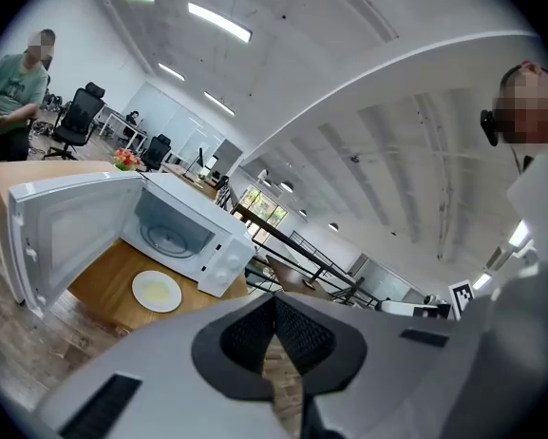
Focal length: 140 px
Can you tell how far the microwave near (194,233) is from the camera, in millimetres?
610 millimetres.

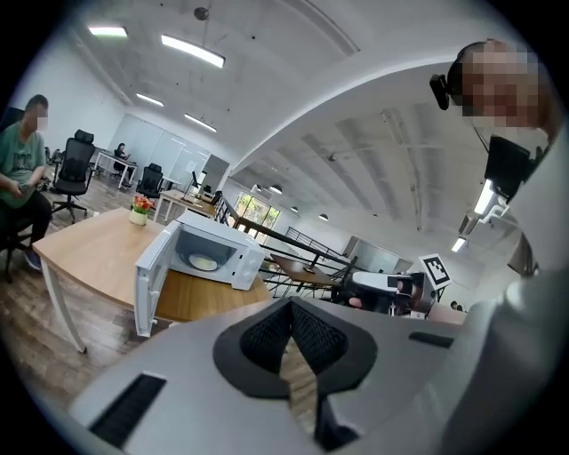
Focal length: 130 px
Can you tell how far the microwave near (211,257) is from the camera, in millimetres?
739 millimetres.

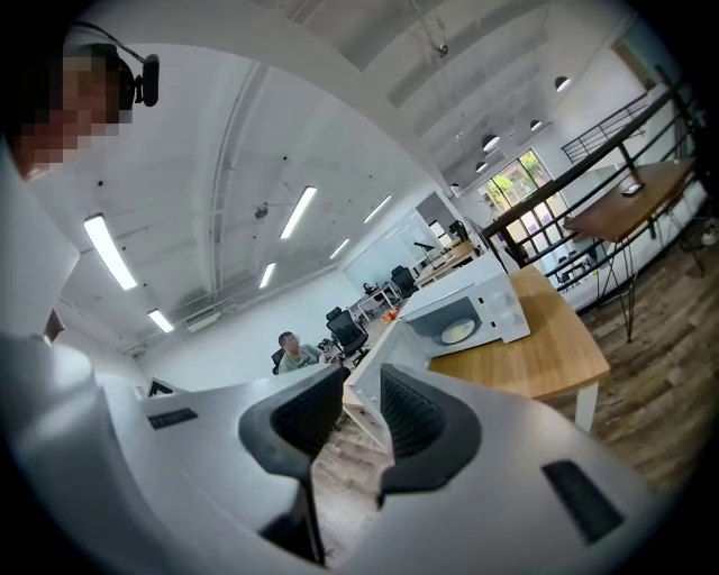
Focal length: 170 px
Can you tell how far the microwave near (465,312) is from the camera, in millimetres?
722 millimetres.

